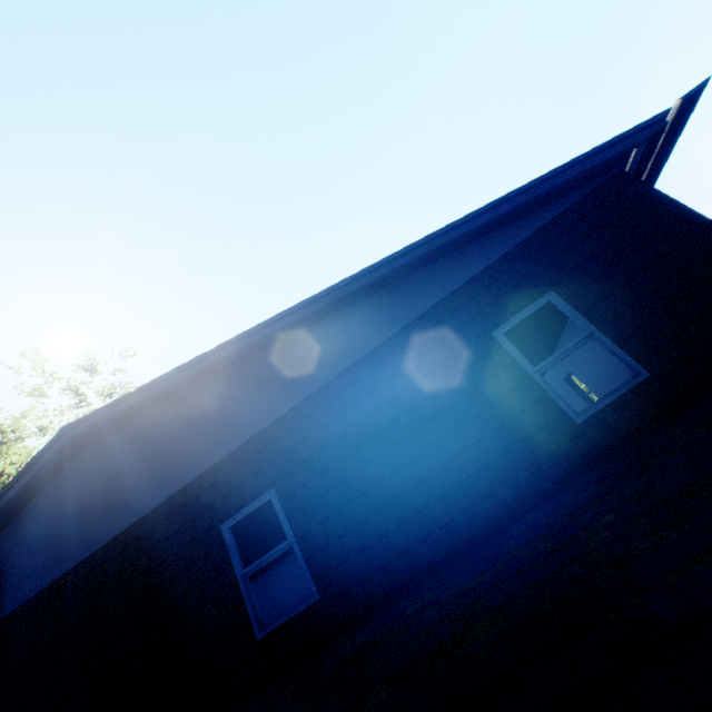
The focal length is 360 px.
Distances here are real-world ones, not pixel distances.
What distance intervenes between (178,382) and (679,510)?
21.4ft

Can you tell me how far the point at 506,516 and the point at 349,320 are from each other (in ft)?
11.9

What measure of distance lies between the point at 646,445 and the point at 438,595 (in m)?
2.71

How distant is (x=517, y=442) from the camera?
4.54 meters

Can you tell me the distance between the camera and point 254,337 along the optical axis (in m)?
5.93

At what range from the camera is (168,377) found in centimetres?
621

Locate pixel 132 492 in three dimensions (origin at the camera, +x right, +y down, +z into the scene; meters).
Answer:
(-3.94, 2.41, 6.29)

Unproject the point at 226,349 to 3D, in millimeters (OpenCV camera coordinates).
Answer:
(-2199, -104, 6039)

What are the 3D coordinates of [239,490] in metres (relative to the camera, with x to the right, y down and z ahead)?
(-1.83, 2.11, 5.61)

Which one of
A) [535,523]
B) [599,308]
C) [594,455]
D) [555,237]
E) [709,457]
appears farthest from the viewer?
[555,237]

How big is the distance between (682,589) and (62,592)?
27.4 ft

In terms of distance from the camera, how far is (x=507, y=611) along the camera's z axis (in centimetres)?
264

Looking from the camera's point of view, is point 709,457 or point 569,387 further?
point 569,387

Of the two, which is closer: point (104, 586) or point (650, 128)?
point (650, 128)

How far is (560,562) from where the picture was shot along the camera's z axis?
9.16ft

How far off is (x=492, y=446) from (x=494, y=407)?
517 millimetres

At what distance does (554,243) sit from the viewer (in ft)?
17.5

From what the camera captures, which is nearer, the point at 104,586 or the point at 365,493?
the point at 365,493

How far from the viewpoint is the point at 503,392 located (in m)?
4.82

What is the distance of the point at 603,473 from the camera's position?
12.6ft

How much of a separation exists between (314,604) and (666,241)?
6.74 meters

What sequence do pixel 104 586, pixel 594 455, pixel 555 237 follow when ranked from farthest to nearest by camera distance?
1. pixel 104 586
2. pixel 555 237
3. pixel 594 455

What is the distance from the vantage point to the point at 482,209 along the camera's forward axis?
523cm
